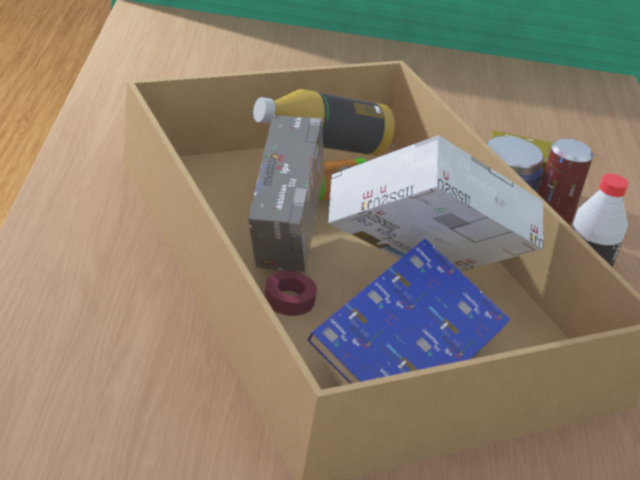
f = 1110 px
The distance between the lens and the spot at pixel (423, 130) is 1.5m.
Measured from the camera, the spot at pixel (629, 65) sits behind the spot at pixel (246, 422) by 0.8m.
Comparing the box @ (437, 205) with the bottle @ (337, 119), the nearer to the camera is the box.
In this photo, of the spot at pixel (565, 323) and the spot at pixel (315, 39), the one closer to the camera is the spot at pixel (565, 323).
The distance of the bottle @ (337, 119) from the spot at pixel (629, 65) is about 0.8m.
